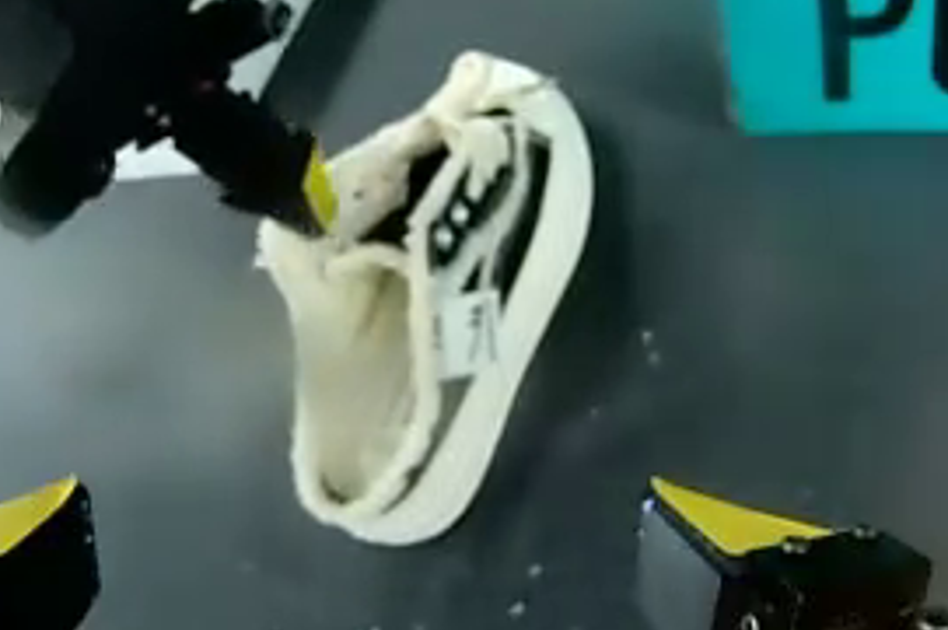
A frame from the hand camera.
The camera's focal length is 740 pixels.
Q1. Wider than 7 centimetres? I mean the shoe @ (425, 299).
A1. yes

